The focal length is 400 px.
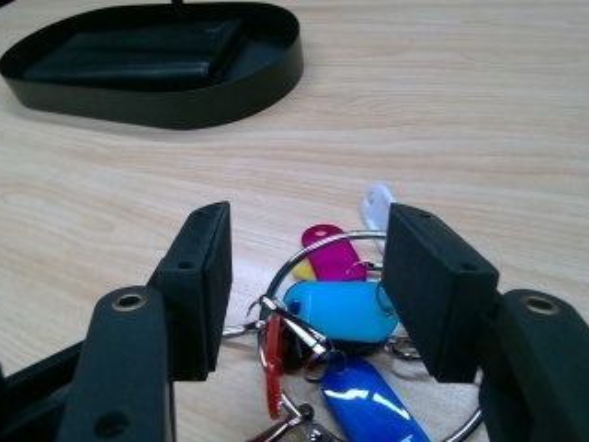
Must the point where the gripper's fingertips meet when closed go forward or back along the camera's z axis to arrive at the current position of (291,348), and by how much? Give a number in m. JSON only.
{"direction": "forward", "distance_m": 0.039}

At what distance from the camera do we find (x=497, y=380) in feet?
0.232

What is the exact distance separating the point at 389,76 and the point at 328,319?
21.8 centimetres

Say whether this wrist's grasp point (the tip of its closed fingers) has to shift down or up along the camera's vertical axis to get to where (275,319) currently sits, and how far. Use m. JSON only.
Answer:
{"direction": "down", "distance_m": 0.030}

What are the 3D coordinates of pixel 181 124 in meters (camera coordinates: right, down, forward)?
(-0.082, -0.069, 0.284)

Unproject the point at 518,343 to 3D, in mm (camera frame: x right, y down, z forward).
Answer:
(35, 19, 64)

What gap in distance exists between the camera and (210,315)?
7.6cm

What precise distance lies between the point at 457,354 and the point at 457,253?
0.020 metres

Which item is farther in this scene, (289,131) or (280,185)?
(289,131)

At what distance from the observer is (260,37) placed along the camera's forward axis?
0.370 metres

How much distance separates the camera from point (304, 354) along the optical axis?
0.148m

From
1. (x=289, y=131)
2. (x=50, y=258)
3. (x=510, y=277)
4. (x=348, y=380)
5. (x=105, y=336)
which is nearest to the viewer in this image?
(x=105, y=336)

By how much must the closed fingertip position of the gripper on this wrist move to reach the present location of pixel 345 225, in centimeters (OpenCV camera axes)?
(2.2, -0.4, 9.3)

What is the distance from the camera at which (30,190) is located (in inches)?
10.28

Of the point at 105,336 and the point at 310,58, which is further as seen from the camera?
the point at 310,58

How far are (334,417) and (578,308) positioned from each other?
10.6cm

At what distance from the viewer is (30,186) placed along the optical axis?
264mm

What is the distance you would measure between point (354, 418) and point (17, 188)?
0.262 metres

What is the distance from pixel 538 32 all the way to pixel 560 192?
0.185 m

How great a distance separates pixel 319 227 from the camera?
0.664 ft

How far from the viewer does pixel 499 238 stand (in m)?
0.189

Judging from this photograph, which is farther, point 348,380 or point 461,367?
point 348,380

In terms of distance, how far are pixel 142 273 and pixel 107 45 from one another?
0.277 m

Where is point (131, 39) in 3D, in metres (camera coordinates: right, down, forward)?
(-0.154, -0.172, 0.369)

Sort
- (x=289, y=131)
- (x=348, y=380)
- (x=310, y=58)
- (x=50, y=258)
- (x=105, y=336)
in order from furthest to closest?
(x=310, y=58) → (x=289, y=131) → (x=50, y=258) → (x=348, y=380) → (x=105, y=336)

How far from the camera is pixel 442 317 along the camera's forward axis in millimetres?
78

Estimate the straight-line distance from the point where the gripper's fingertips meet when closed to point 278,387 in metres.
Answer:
0.044
